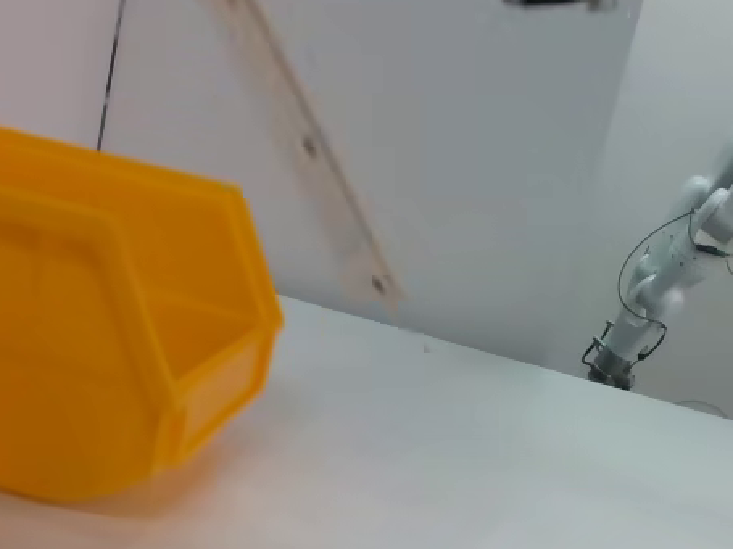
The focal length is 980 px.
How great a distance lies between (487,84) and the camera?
2.481ft

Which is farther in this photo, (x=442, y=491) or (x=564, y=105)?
(x=564, y=105)

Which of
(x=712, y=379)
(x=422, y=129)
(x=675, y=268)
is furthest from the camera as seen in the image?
(x=712, y=379)

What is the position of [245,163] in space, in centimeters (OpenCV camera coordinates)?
(-9.8, -9.1, 80.5)

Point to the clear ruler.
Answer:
(295, 129)

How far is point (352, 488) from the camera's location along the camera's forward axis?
1.511 ft

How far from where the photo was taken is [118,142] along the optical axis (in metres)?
0.82

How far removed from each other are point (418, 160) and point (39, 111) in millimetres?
284

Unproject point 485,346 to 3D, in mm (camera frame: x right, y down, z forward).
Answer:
(97, 59, 797)

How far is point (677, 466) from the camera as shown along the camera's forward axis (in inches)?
23.01

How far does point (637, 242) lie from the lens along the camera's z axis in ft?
7.79

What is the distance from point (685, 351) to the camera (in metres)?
2.26

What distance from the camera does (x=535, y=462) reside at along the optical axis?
53.9cm

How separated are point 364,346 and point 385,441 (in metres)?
0.17

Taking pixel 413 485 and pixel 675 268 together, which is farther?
pixel 675 268

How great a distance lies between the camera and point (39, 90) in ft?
2.40

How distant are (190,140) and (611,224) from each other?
1.74m

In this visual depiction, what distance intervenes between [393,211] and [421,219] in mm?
23
